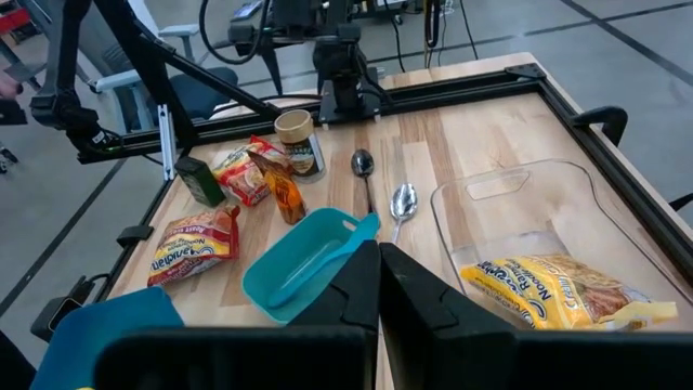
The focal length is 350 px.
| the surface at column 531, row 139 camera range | 0.58 m. |
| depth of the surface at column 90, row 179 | 2.37 m. |
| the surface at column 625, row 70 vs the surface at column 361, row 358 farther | The surface at column 625, row 70. |
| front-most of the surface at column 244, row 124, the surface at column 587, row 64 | The surface at column 244, row 124. |
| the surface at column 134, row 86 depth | 1.49 m. |
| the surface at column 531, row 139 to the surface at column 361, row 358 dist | 0.64 m. |
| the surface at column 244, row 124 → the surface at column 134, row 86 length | 1.03 m. |
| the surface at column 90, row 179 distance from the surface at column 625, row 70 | 3.55 m. |
